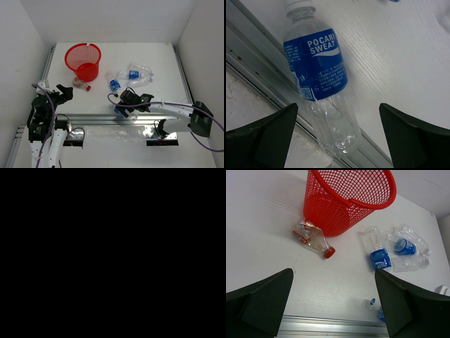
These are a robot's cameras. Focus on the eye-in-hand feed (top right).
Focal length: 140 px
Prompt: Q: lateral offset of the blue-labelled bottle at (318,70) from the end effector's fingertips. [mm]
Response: 18 mm to the left

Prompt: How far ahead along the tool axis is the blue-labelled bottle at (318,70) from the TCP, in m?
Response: 0.019 m

